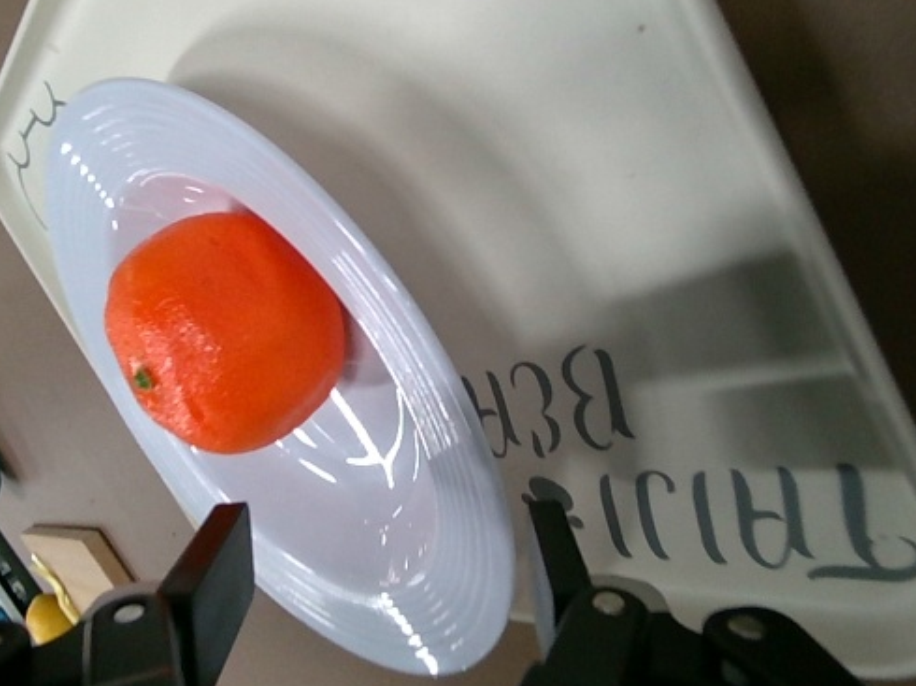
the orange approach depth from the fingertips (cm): 4
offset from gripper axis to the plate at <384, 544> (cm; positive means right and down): (-1, 5)
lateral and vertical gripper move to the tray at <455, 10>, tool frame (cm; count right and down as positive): (2, -12)
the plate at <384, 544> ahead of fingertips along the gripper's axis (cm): 10
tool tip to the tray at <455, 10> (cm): 12
